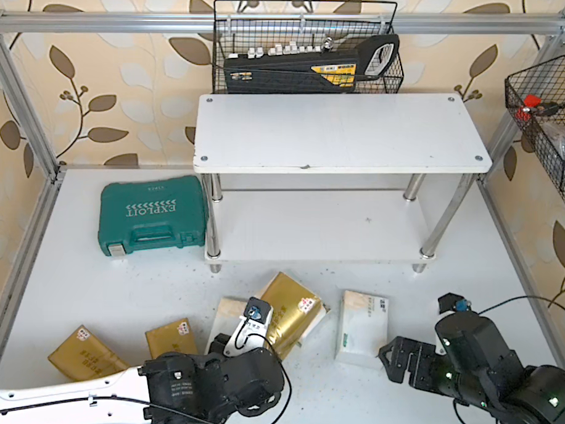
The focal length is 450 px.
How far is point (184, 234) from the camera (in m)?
1.03
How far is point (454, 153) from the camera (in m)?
0.77
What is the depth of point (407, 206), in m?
1.09
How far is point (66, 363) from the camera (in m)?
0.83
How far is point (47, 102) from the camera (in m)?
1.11
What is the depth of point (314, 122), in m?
0.83
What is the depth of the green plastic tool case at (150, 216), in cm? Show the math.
Actual size ≈ 18.0 cm
Edge pixels: (147, 180), (154, 251)
Size in the image = √((154 - 147)² + (251 - 180)²) = 71 px
Depth = focal length × actual size / size in the image = 450 × 18.0 / 71 = 114.1 cm
